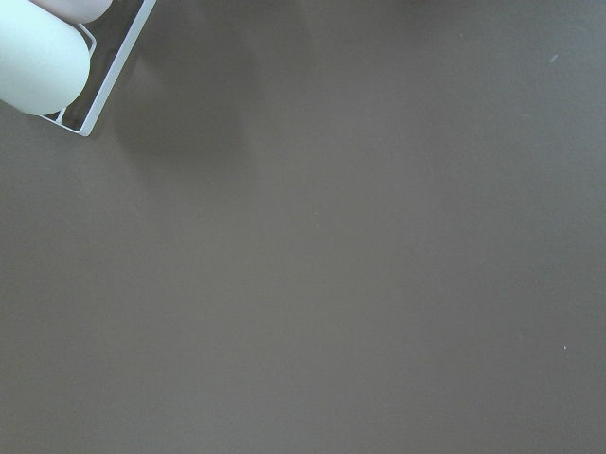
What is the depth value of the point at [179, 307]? 397 mm
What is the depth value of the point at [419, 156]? 386 mm
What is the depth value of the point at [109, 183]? 407 mm
